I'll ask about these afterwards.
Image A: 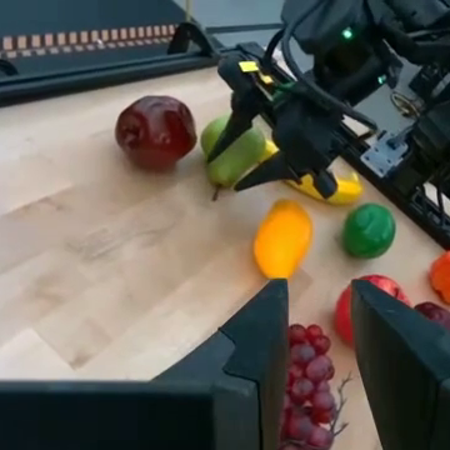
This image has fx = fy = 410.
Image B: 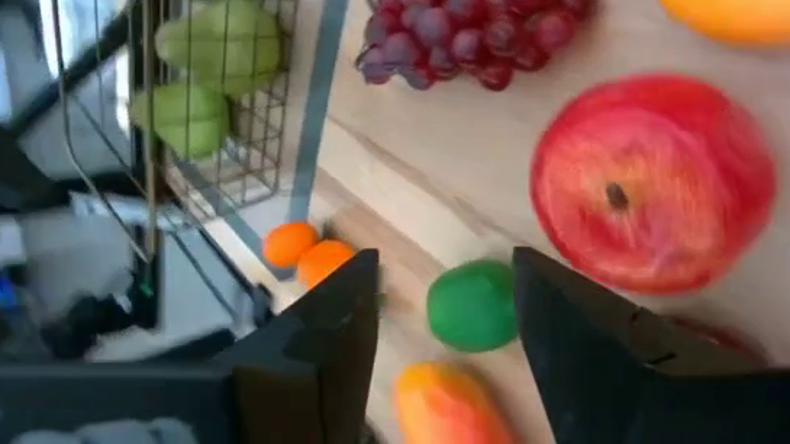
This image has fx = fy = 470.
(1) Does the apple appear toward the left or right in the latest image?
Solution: right
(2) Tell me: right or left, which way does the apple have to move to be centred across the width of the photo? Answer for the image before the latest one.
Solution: right
